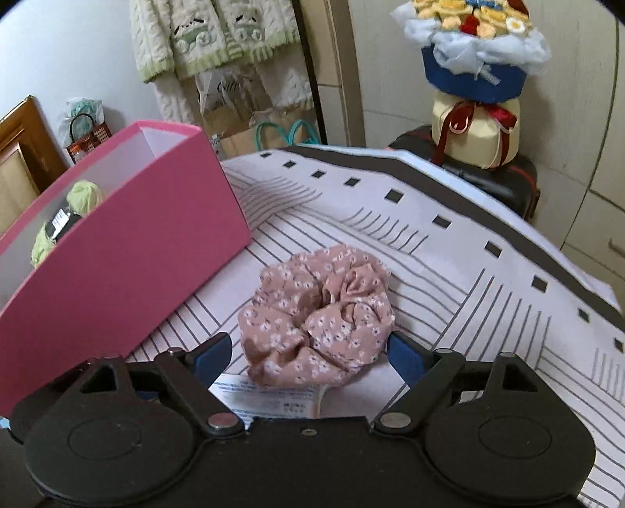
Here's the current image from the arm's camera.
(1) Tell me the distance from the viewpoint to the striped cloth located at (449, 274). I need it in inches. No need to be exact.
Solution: Roughly 8 in.
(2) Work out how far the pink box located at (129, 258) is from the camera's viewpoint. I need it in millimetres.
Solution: Roughly 173 mm.
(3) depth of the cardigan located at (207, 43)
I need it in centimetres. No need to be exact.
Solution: The cardigan located at (207, 43) sits about 67 cm away.
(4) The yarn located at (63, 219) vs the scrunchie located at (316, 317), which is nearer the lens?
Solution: The scrunchie is in front.
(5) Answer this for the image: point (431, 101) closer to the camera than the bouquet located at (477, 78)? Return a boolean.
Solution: False
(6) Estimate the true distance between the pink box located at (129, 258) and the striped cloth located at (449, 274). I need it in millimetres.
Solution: About 233 mm.
